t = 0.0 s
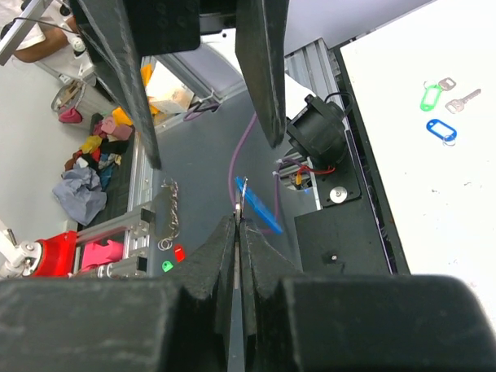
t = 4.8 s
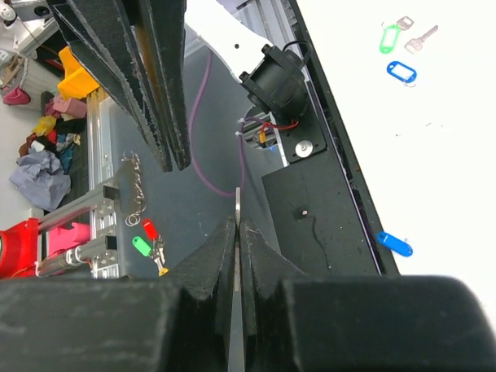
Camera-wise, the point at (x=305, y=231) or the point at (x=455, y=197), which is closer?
The point at (x=455, y=197).
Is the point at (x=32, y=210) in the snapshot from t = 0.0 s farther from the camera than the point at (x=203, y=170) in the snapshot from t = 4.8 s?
Yes.
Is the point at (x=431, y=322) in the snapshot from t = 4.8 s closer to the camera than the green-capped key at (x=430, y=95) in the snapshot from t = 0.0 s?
Yes.
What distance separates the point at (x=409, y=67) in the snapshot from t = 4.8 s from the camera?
About 48.7 cm.
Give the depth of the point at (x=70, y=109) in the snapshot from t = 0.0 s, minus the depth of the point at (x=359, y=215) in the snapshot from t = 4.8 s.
196.2 cm.
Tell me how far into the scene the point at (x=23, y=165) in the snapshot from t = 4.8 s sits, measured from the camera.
About 213.5 cm.
